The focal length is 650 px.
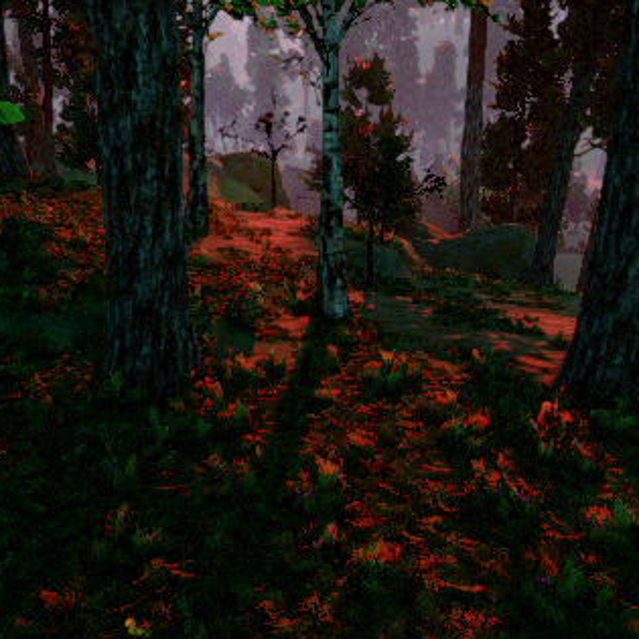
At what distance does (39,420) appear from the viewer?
8.12 meters

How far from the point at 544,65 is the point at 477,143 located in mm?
7968

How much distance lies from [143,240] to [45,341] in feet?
10.1

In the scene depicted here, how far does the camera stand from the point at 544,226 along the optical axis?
23.0m

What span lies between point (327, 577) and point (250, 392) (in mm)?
4199

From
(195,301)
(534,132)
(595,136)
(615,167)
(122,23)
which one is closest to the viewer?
(122,23)

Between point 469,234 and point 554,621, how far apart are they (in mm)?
32121

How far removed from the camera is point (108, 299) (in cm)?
879

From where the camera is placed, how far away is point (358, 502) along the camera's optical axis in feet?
20.3

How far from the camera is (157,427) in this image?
7.51 metres

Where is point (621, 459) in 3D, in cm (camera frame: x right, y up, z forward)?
(357, -165, 711)

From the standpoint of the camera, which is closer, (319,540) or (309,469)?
(319,540)

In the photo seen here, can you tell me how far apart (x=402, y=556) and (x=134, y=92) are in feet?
19.1

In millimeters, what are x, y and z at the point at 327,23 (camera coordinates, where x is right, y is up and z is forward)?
(241, 5246, 12286)

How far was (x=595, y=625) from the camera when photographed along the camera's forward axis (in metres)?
4.52

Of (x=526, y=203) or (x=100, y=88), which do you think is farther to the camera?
(x=526, y=203)

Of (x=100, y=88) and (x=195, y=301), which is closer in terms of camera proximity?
(x=100, y=88)

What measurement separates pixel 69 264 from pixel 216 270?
313 centimetres

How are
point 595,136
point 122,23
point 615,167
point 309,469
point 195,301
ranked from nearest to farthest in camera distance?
point 309,469 → point 122,23 → point 615,167 → point 195,301 → point 595,136

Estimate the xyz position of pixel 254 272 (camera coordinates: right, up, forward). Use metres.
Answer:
(-1.37, 1.00, 15.25)

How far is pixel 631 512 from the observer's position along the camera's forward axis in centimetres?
548

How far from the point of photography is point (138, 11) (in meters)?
7.68

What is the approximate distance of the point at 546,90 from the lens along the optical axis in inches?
1832
